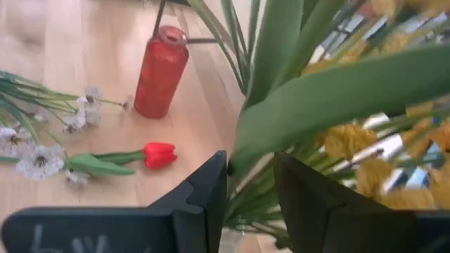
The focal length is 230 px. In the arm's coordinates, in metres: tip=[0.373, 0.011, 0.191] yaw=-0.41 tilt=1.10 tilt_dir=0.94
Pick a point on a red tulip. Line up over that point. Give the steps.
Red tulip: pixel (159, 154)
Spot straight below the gripper: (246, 164)
Error right in the picture ≈ -0.026 m
Error up in the picture ≈ 0.100 m
Picture right, in the arm's axes = (cos(yaw), sin(yaw)) = (cos(-0.41), sin(-0.41)) = (0.917, -0.399)
Picture up, in the arm's axes = (-sin(yaw), cos(yaw)) = (0.399, 0.917)
Move = error right × picture right + error up × picture up = -0.026 × (0.917, -0.399) + 0.100 × (0.399, 0.917) = (0.016, 0.102) m
Goal = tip + move = (0.373, 0.011) + (0.016, 0.102) = (0.389, 0.113) m
Distance to move = √(0.016² + 0.102²) = 0.103 m
Already lined up (within 0.02 m)? 0.103 ≥ 0.02, so no
